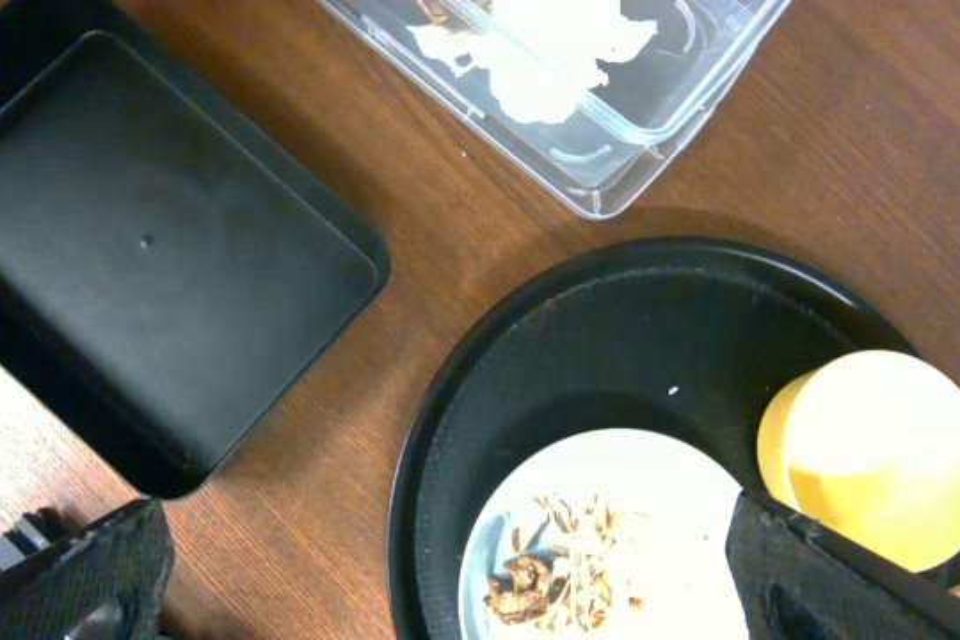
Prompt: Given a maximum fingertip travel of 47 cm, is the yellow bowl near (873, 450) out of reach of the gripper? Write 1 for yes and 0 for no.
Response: 0

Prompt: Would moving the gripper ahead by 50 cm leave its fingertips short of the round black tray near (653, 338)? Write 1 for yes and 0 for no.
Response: 0

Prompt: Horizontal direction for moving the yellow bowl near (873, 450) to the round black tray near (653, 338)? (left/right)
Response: left

